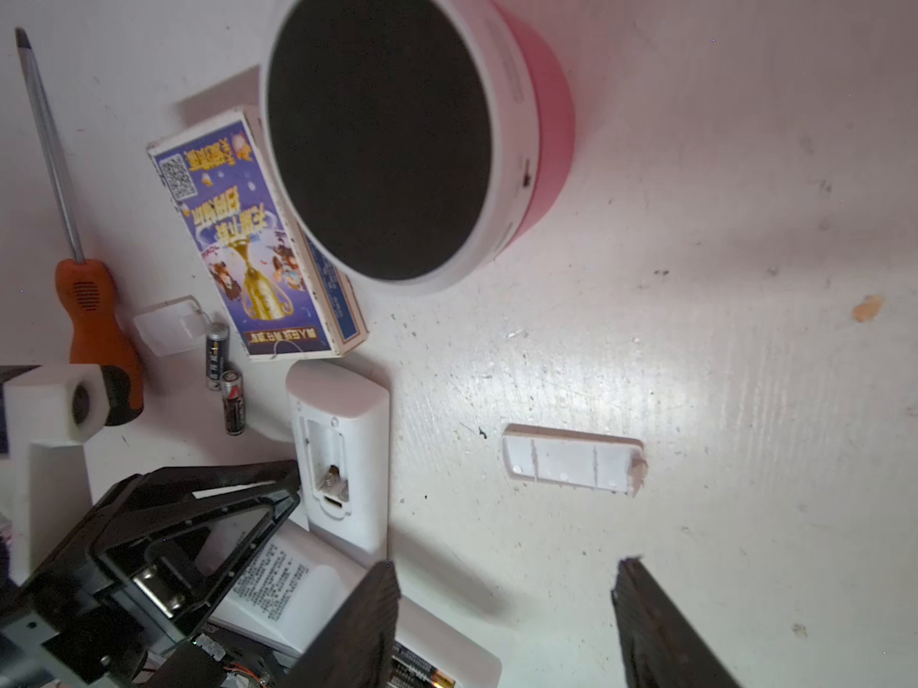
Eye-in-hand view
Tell me whether the small remote has to head closer to the camera or farther from the camera to reach the pink speaker.
Answer: closer
If the gripper picked up the card box at (x=254, y=247), would it bring it closer to the camera or farther from the camera to place it at the pink speaker?
Answer: closer
Would moving the gripper to the right take it away from the pink speaker?
Answer: yes
Determine whether the gripper fingers lie to the left or right of the card box at (x=254, y=247) in image coordinates.
Answer: right
